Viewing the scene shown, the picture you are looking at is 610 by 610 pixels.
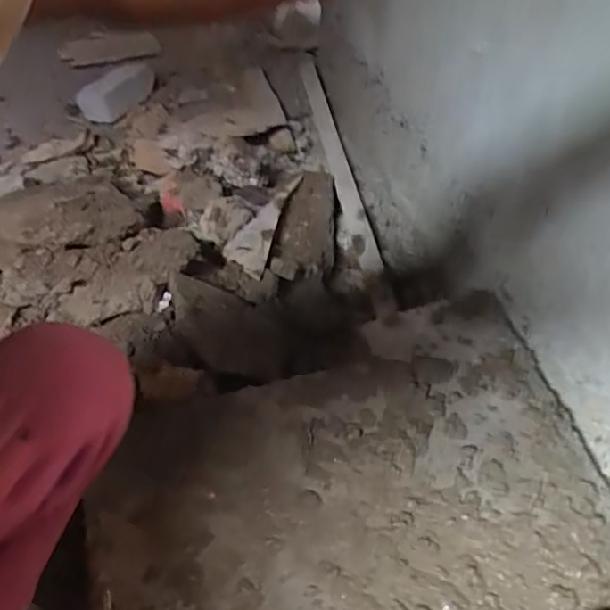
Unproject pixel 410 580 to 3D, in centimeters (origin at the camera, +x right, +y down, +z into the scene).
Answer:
(11.3, 29.4, 60.3)

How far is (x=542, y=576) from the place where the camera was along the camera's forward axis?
1.965 ft

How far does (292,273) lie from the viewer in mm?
1044

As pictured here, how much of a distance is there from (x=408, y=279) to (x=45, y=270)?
67.1 centimetres

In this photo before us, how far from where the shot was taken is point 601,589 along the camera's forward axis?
0.587m

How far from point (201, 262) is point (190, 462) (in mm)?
502

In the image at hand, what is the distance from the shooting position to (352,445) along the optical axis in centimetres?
69.8

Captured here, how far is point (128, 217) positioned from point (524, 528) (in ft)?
2.794

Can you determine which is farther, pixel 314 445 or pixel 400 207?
pixel 400 207

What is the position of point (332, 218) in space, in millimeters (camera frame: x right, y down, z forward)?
(60, -190, 1233)

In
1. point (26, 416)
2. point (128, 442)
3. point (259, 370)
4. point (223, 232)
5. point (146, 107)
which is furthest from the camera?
point (146, 107)

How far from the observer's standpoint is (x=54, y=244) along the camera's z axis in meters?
0.991

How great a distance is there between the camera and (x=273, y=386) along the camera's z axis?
0.748 m

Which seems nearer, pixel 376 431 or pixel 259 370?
pixel 376 431

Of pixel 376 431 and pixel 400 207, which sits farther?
pixel 400 207

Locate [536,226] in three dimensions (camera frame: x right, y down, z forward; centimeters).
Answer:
(32.3, -10.9, 78.6)

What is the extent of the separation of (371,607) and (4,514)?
0.379 metres

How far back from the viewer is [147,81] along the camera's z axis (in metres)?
1.662

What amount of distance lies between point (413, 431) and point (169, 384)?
32.2 cm

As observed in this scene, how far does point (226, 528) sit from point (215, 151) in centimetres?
85.3

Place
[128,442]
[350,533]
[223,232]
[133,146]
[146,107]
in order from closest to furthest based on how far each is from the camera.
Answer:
[350,533] < [128,442] < [223,232] < [133,146] < [146,107]

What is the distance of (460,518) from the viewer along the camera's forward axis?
2.096 ft

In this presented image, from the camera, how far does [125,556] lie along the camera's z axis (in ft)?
2.078
